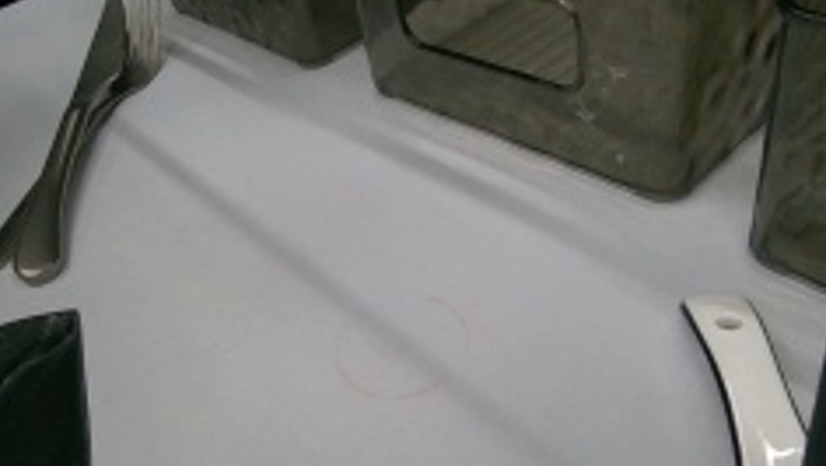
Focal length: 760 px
I'd like to know the width of the faint pencilled circle at [400, 345].
3.9 cm
